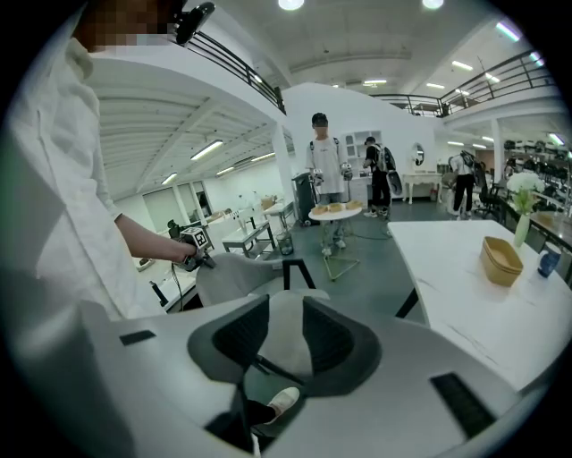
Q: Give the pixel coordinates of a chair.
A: x=237, y=273
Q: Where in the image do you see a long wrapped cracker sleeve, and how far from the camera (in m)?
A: I'd need a view that shows the long wrapped cracker sleeve, and this one doesn't.
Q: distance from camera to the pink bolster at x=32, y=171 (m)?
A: There isn't a pink bolster in this view.
